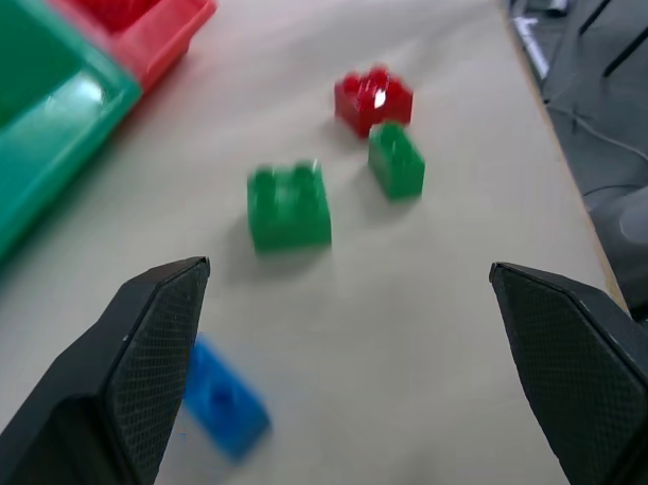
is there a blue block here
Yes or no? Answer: yes
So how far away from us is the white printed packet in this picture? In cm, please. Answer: can't see any white printed packet
